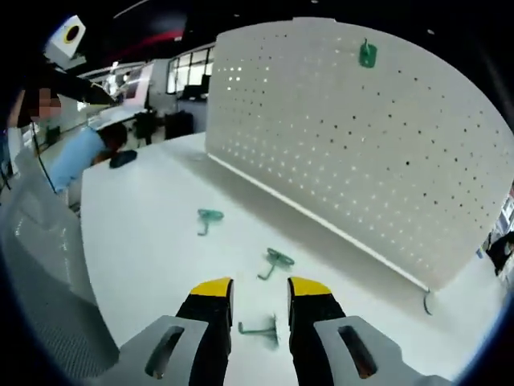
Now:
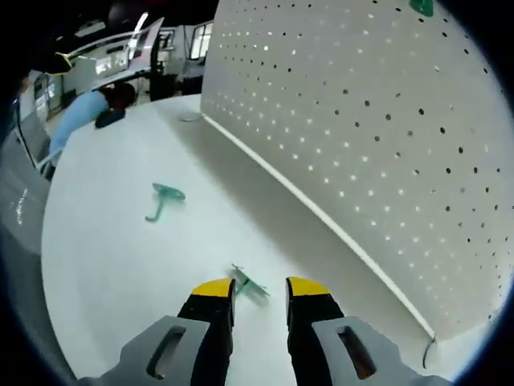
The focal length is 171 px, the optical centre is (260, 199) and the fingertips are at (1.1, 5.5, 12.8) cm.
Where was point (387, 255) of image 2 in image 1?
[381, 243]
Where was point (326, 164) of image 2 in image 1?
[322, 188]
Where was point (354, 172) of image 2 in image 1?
[342, 191]
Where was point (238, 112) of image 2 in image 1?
[241, 151]
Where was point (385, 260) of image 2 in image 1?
[382, 249]
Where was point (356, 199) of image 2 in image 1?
[348, 208]
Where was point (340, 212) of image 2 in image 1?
[339, 220]
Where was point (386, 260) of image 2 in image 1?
[381, 246]
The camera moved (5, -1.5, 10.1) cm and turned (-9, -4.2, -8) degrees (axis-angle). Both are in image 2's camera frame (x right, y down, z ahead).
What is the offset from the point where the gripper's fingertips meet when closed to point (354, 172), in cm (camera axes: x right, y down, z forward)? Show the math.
Same point in image 1: (342, 191)
Lens distortion: too large to triangulate
Depth by eye ≈ 16.1 cm
Right of the camera ≈ 10.1 cm
Down from the camera ≈ -2.9 cm
Offset = (right, down, depth) − fingertips = (10.1, -2.9, 16.1) − (1.1, 5.5, 12.8) = (9.0, -8.4, 3.3) cm
If I closed now, would that point be between the fingertips? no
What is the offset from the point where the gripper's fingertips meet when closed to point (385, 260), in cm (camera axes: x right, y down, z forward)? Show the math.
Same point in image 1: (382, 249)
Lens distortion: too large to triangulate
Depth by eye ≈ 15.9 cm
Right of the camera ≈ 15.6 cm
Down from the camera ≈ 7.7 cm
Offset = (right, down, depth) − fingertips = (15.6, 7.7, 15.9) − (1.1, 5.5, 12.8) = (14.5, 2.2, 3.1) cm
If I closed now, would that point be between the fingertips? no
